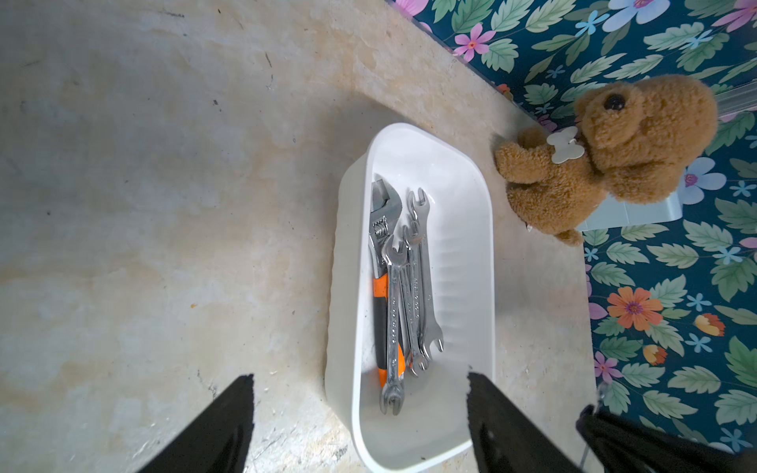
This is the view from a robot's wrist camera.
the white storage box at (406, 442) alignment move from the tool axis ... right by 1 inch, down by 6 inches
the silver wrench at (411, 283) fingertip range ... 7 inches
end effector to the white storage box at (406, 442) axial ... 2 inches
